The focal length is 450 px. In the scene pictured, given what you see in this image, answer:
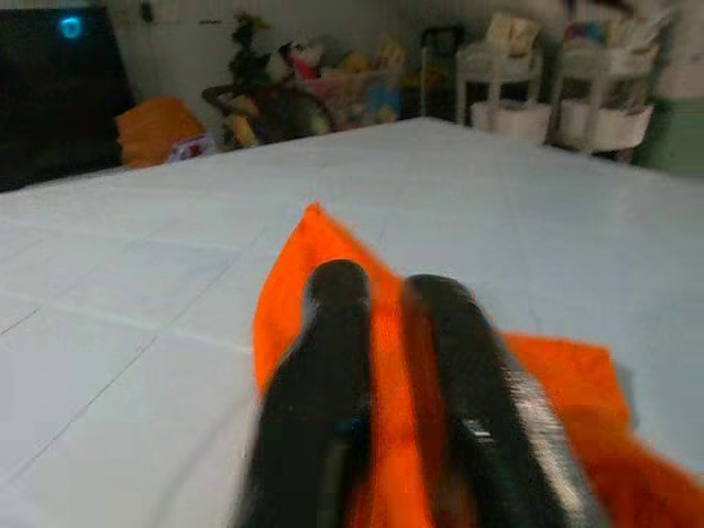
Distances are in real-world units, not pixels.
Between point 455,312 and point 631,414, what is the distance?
136 mm

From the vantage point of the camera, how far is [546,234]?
0.333 m

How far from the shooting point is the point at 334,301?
0.257 ft

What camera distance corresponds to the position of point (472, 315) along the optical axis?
0.077 metres

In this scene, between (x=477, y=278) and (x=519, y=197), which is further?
(x=519, y=197)

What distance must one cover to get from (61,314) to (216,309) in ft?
0.325

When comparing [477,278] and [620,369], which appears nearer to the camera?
[620,369]

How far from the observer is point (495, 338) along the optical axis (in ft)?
0.235

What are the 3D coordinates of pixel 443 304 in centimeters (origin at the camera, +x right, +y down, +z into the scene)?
(1.6, 0.8, 8.1)

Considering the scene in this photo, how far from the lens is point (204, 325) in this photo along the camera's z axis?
246mm

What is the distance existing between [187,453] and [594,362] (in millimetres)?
176

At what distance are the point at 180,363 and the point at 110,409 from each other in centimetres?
3.6

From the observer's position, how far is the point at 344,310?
0.245 ft

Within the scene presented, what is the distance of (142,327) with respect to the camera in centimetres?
25.0

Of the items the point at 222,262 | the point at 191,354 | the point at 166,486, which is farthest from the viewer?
the point at 222,262

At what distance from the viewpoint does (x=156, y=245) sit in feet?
1.163

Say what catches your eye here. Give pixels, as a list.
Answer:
- orange shirt [392, 331]

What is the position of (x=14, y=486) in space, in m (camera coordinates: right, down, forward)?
(-0.123, 0.081, 0.160)
